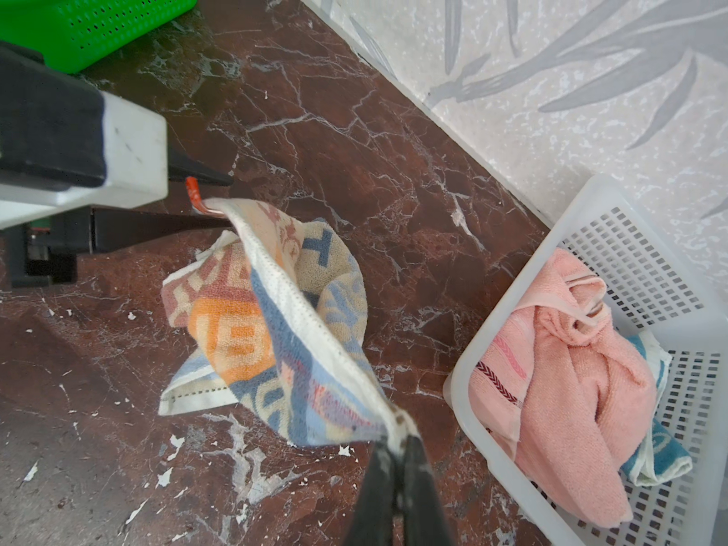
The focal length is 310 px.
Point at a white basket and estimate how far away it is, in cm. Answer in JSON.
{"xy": [645, 265], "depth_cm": 40.2}
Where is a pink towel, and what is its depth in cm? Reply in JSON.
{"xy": [570, 378], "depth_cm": 30.7}
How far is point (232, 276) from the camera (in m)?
0.24
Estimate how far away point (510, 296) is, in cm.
27.5
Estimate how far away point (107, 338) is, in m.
0.26
